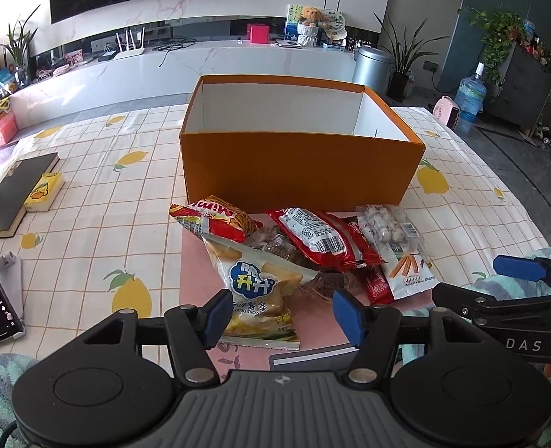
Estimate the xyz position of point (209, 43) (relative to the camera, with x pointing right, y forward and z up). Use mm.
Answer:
(-419, 1431, 1121)

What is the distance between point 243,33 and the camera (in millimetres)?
1544

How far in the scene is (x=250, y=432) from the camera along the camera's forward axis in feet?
0.143

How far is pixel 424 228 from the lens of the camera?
35.8 cm

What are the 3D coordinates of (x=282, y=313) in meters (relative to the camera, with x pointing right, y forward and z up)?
(0.006, 0.231, -0.076)

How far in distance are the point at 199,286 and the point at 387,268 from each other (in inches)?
7.81

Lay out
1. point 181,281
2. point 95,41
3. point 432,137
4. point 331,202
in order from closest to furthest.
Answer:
point 181,281 → point 331,202 → point 432,137 → point 95,41

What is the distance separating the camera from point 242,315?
0.213 meters

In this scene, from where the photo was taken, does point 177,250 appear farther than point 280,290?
Yes

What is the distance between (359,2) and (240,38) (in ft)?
2.889

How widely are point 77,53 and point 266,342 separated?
2104 millimetres

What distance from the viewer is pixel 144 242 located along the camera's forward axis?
0.984 feet

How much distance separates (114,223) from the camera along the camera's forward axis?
0.313 meters

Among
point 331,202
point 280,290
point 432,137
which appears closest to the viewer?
point 280,290

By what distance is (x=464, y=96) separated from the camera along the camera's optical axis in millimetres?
1798

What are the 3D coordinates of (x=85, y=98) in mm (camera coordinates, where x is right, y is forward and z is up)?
(-1209, 1324, 796)

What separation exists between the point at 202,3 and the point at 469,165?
1721 millimetres

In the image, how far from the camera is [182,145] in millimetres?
259

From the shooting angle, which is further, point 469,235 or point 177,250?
point 469,235

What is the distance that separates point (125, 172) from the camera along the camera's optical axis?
0.382 meters

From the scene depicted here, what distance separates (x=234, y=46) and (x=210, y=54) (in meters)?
0.152

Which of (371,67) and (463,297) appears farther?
(371,67)

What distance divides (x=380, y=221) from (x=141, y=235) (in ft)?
0.936
